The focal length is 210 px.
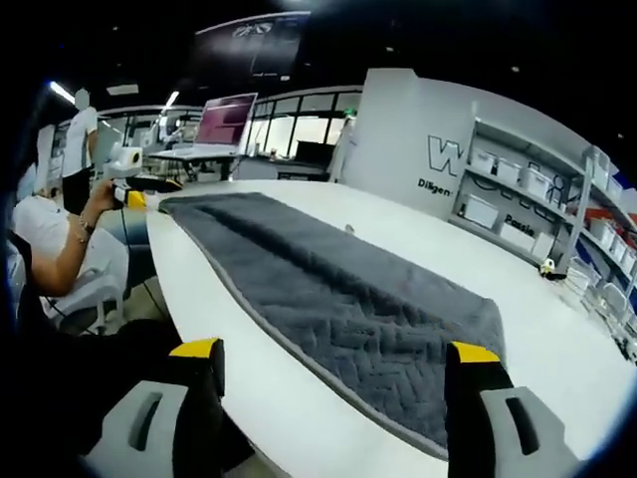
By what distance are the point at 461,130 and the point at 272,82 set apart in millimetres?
2589

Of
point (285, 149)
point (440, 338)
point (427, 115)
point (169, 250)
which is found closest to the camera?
point (440, 338)

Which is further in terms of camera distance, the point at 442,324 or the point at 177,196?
the point at 177,196

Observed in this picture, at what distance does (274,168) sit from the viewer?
92.76 inches

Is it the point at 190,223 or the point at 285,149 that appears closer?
the point at 190,223

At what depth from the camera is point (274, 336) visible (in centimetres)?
17.0

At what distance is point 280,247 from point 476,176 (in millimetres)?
2746

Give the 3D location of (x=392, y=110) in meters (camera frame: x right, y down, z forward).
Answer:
(0.866, -1.952, 2.427)

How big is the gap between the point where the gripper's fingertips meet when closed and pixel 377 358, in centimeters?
6.3

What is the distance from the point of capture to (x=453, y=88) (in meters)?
1.911

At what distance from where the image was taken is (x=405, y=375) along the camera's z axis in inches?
5.86

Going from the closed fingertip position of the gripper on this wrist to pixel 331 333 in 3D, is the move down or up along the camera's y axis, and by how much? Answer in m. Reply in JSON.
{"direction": "down", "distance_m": 0.023}

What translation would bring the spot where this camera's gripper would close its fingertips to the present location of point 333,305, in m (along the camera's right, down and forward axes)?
(-0.008, 0.007, 0.097)

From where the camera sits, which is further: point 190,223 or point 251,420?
point 190,223

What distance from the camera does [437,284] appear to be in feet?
1.039

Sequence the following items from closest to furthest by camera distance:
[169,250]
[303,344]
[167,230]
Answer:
[303,344]
[169,250]
[167,230]

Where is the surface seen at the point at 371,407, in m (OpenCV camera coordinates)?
(0.029, 0.116, 0.119)

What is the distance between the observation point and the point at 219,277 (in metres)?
0.227

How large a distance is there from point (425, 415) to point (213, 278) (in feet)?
0.854

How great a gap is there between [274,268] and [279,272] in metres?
0.010

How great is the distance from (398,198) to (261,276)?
2.819 meters

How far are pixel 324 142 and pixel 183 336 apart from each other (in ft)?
14.366

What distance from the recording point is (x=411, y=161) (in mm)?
2545

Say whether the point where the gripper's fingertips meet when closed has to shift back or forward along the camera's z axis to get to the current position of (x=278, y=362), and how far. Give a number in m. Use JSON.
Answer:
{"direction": "forward", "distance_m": 0.022}

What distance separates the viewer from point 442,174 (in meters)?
2.370

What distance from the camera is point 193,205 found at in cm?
41.7

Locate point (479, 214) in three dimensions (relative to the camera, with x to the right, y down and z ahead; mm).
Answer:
(1625, -370, 1887)
